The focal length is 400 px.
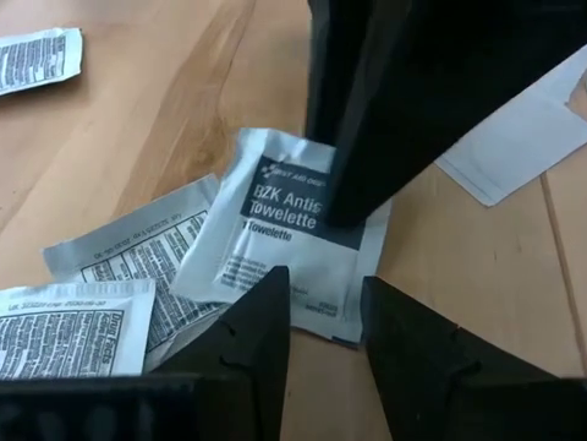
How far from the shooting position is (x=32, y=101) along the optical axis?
16.4cm

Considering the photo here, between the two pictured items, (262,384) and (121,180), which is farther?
(121,180)

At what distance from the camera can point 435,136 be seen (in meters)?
0.093

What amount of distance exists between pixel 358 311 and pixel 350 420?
0.027 metres

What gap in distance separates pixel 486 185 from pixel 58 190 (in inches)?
5.78

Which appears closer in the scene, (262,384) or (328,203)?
(262,384)

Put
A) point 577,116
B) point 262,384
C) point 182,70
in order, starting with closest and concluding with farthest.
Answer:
point 262,384, point 577,116, point 182,70

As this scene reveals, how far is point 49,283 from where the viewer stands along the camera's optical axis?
11.7cm

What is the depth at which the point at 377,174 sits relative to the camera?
0.101m

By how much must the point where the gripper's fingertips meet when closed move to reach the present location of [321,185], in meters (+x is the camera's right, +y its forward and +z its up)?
(-0.001, 0.014, 0.031)

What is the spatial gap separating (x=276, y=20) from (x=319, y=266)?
0.133 meters

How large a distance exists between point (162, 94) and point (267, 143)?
0.209 feet

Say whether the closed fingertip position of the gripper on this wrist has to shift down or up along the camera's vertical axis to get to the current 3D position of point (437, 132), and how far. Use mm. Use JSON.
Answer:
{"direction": "up", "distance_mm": 40}

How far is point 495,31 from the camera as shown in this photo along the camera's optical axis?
75mm

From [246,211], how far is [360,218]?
0.034m

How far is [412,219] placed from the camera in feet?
0.414

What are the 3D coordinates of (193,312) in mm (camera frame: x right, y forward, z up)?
(-28, 109, -26)

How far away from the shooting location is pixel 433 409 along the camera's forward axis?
0.214ft

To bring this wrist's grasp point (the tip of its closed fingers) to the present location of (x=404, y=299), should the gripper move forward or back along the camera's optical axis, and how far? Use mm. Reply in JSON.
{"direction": "back", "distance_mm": 20}

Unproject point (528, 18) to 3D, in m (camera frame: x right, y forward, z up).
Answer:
(0.042, 0.071, 0.036)

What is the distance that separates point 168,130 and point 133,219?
0.141ft

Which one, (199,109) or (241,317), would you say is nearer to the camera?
(241,317)

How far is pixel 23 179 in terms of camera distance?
0.141m

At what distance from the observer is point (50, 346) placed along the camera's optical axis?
104mm

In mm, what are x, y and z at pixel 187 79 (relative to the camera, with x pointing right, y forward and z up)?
(-45, 168, 60)

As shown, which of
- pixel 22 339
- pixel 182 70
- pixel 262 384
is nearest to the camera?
pixel 262 384

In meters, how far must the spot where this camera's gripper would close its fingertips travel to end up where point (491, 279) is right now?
0.048
